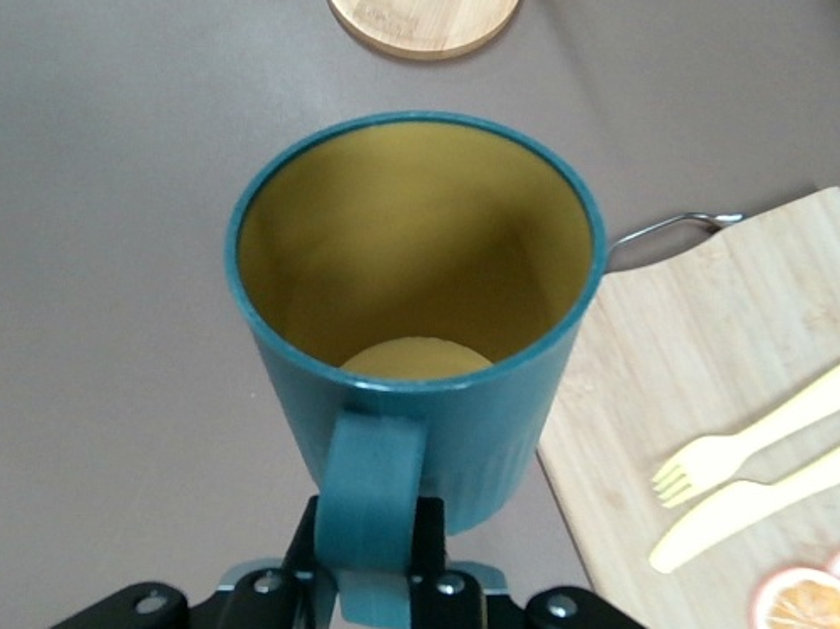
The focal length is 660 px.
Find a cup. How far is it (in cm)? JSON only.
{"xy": [420, 343], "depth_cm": 23.5}
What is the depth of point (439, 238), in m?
0.19
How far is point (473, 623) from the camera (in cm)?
10.4
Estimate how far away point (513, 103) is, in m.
0.43
